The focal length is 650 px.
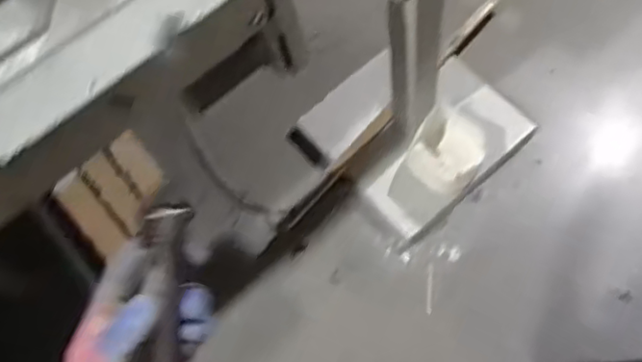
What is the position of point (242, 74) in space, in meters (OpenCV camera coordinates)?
(-0.121, -0.166, 1.012)

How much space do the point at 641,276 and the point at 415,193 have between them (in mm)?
569

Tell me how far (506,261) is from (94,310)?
1.260 meters

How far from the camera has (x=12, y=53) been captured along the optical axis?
90.2 cm

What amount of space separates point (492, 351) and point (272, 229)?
1.955ft

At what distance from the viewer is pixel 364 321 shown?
156.3cm

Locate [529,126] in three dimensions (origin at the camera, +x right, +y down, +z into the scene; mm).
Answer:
(526, -137, 1597)

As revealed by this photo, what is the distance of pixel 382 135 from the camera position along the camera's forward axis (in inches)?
64.40

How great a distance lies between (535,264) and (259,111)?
79.4 cm

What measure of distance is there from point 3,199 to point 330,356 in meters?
0.907

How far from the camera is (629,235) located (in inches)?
60.62

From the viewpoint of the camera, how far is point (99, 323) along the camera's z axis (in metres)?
0.473

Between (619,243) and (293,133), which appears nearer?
(619,243)

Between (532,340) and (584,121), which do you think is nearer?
(532,340)

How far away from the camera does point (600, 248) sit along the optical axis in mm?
1535

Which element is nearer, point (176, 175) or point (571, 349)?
point (571, 349)

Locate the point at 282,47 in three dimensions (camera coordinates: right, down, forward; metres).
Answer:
(-0.059, -0.208, 1.011)

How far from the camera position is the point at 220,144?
1.672m

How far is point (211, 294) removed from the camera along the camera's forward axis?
157.4 centimetres

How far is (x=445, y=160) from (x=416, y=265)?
270 mm

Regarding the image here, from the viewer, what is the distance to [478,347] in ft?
4.928
